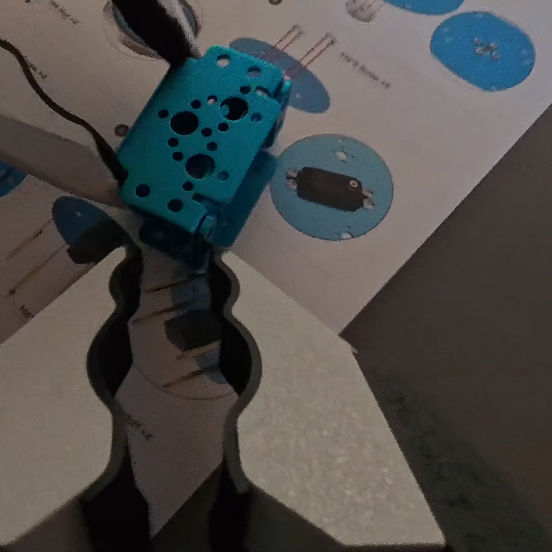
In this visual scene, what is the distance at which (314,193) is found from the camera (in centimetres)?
17.5

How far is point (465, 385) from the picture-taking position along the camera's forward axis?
0.159m

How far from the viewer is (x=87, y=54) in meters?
0.182

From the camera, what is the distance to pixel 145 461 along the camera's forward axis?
0.446 ft

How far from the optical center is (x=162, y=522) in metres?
0.131

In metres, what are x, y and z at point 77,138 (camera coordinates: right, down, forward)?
(-0.051, -0.035, 0.123)

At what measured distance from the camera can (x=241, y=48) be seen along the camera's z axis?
193 millimetres

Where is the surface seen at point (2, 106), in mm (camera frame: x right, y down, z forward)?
(-64, -40, 110)

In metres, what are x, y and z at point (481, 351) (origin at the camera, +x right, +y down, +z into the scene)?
(0.058, 0.023, 0.164)

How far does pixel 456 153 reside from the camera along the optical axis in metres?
0.188

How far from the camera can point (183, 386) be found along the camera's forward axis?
5.72 inches

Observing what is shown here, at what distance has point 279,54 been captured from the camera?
19.4 cm
